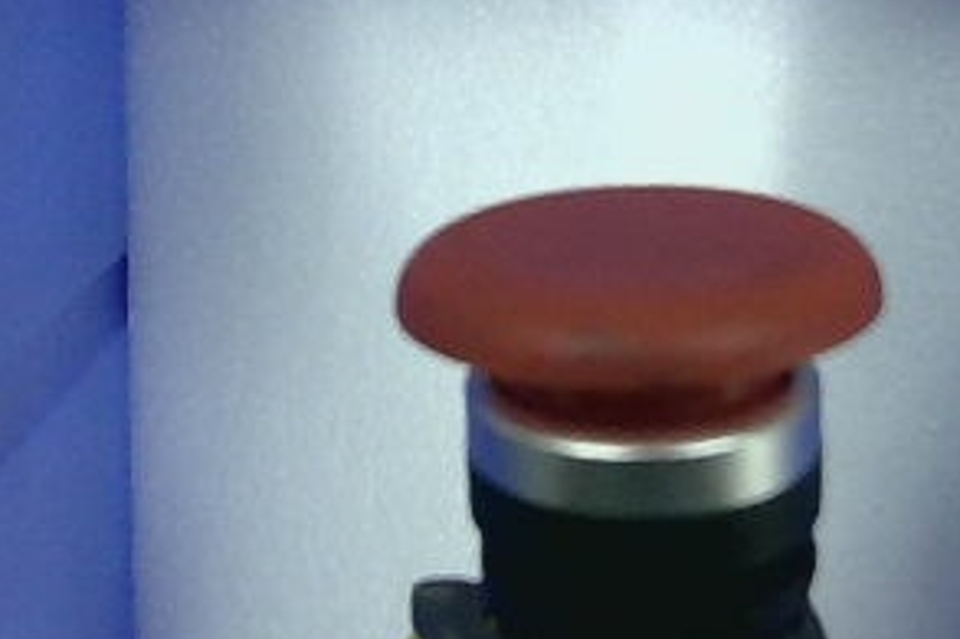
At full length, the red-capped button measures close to 4.2 cm.
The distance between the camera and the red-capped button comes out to 12.3 cm.
